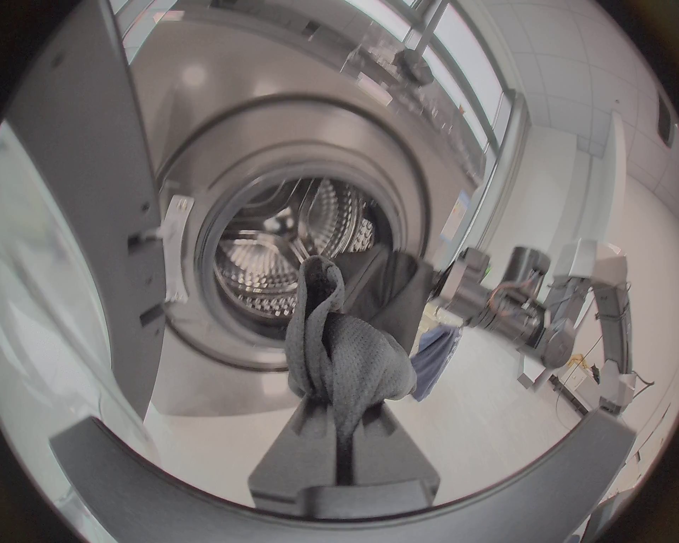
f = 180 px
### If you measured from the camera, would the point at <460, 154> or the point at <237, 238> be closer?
point at <460, 154>

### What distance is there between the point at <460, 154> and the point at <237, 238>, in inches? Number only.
21.2

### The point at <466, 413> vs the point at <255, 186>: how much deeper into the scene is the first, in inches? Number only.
18.2

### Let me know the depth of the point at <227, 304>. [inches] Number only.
10.5

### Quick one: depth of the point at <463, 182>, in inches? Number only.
11.8

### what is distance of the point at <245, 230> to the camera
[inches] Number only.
17.6

